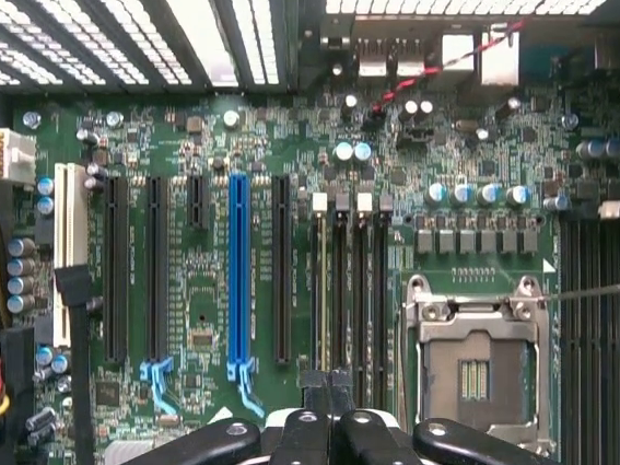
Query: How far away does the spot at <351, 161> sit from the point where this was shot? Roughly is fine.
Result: 0.22 metres
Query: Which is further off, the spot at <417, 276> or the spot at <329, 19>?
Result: the spot at <417, 276>
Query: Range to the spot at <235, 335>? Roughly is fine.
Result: 0.20 metres
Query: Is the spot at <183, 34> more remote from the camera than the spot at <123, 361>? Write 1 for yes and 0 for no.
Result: 0
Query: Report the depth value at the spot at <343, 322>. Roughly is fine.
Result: 0.21 metres
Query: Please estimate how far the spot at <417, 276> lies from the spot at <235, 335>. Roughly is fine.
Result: 0.09 metres
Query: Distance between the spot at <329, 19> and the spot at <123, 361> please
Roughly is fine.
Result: 0.19 metres
